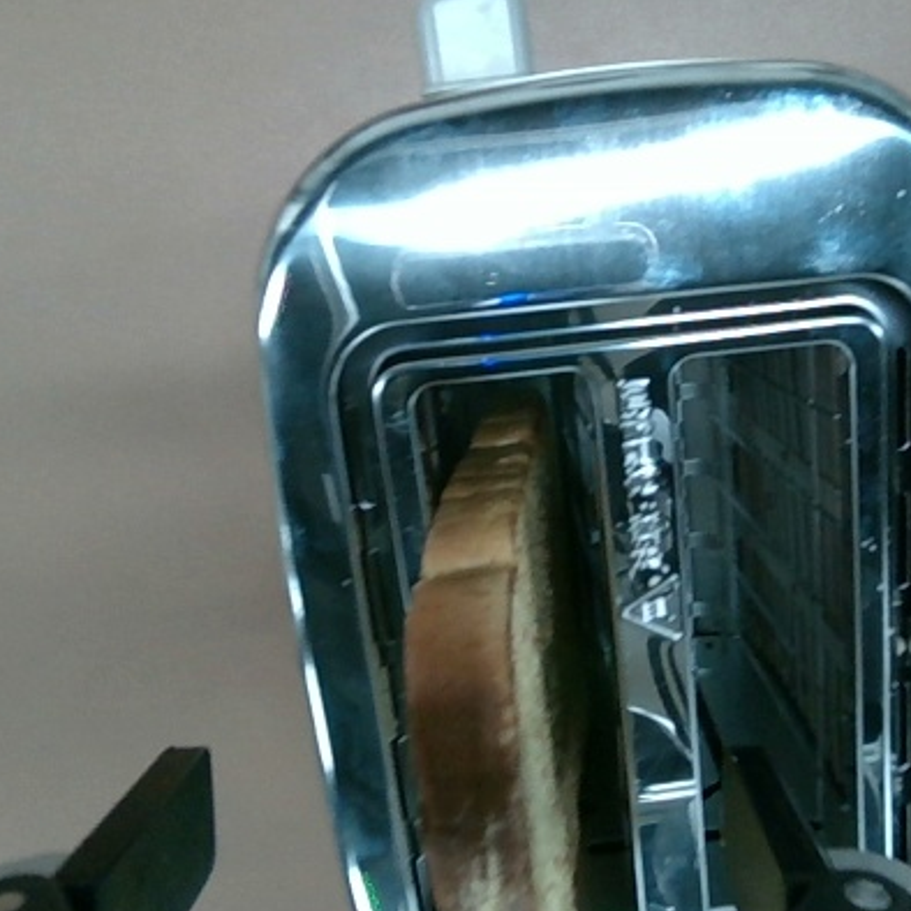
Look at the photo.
To point right at the silver toaster at (727, 260), the image-frame shift for the gripper is up.
Compared with the fingertips, the silver toaster at (727, 260) sits off to the side by five centimetres to the right.
